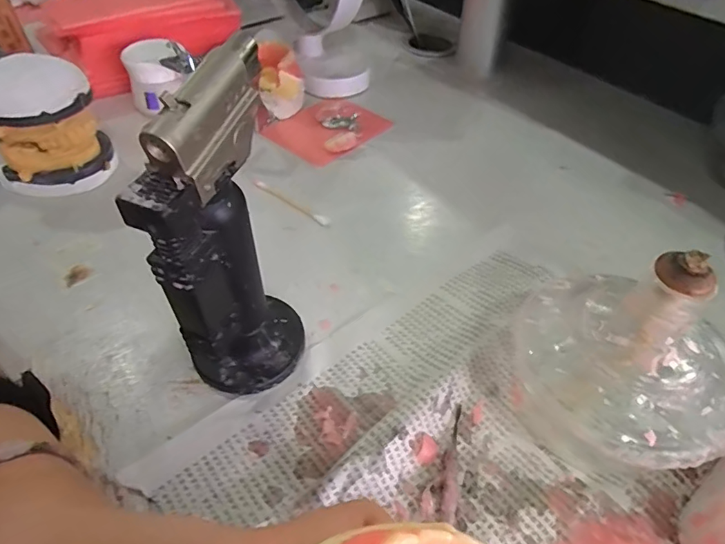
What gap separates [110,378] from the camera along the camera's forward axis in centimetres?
25.0

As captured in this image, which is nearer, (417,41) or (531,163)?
(531,163)

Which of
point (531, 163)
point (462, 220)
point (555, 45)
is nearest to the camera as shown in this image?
point (462, 220)

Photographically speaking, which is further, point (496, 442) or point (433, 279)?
point (433, 279)

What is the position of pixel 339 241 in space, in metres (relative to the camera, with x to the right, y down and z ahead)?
(-0.016, -0.021, 0.326)

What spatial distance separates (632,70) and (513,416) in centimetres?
49.5

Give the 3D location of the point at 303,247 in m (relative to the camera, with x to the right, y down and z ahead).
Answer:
(-0.039, -0.016, 0.318)

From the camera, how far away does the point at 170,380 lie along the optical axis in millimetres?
250

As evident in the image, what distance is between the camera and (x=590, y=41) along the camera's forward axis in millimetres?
533

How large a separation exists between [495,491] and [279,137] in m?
0.326

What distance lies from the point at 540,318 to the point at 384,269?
11.7cm

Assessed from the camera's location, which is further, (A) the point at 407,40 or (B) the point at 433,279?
(A) the point at 407,40

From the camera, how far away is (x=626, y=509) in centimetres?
20.7

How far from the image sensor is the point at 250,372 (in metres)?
0.246

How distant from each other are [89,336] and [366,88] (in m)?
0.336

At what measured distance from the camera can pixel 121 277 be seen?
0.295 metres

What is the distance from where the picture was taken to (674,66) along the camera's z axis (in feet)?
1.781

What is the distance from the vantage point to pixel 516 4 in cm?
47.6

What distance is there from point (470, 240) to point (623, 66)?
38.6cm

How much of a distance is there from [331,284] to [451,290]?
0.245 ft

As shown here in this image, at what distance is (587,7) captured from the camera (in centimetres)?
50.6

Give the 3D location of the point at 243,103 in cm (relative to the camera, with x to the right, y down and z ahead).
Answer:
(-4.3, -6.1, 17.3)

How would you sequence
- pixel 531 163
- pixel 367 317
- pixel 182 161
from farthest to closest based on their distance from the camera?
pixel 531 163, pixel 367 317, pixel 182 161
